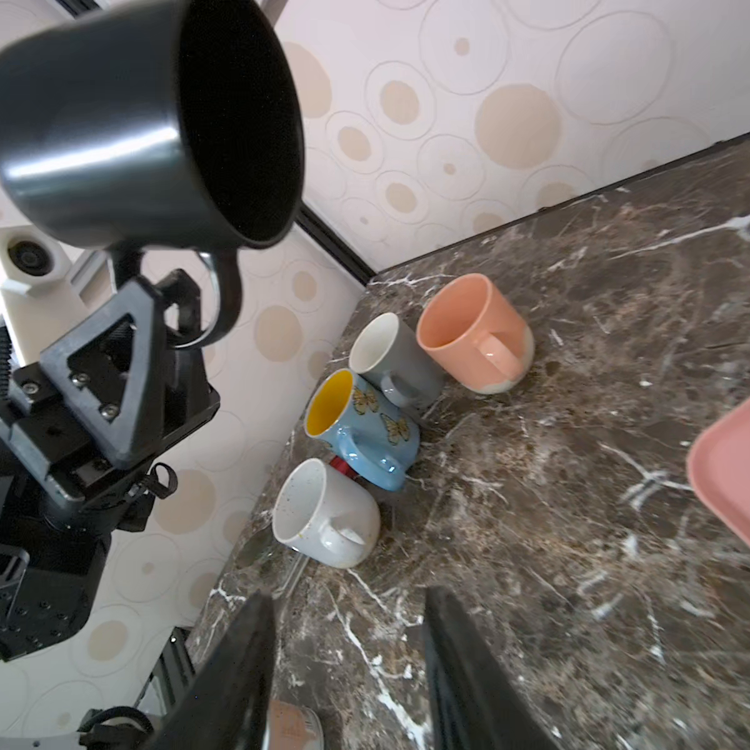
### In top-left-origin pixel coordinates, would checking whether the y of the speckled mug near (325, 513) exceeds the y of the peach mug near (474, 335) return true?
yes

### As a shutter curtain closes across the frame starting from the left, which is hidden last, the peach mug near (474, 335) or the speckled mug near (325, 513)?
the peach mug

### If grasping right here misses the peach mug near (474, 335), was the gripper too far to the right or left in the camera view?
left

